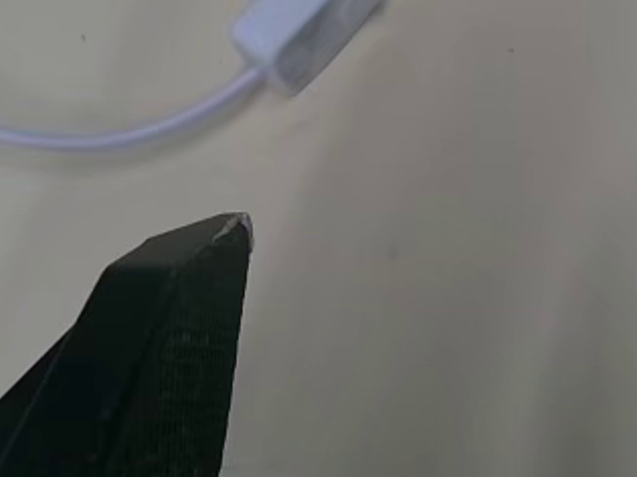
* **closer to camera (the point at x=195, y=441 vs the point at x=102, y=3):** The point at x=195, y=441
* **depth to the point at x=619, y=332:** 172 mm
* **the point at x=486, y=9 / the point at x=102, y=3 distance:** 103 mm
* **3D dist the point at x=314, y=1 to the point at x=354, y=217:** 52 mm
